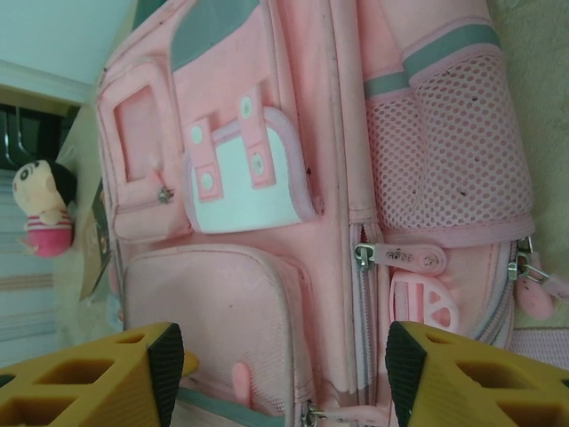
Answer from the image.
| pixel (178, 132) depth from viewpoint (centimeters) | 27 |
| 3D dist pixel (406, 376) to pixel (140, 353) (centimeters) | 6 |
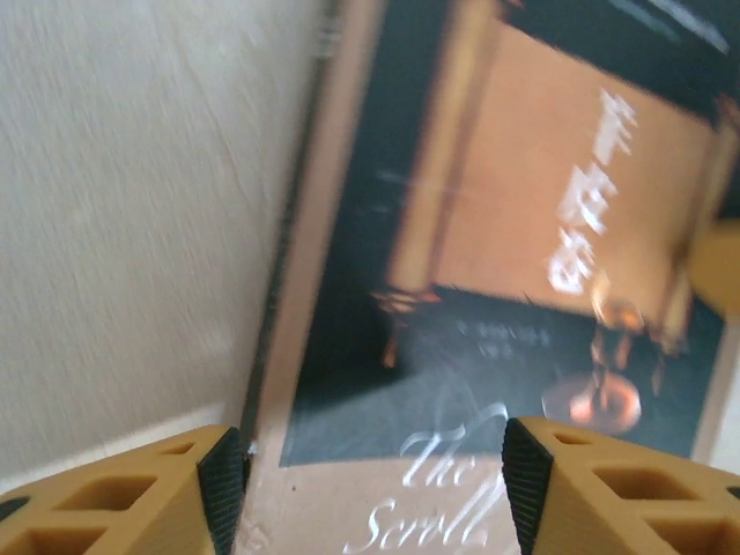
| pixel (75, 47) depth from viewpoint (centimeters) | 8 |
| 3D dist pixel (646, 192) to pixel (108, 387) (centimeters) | 14 |
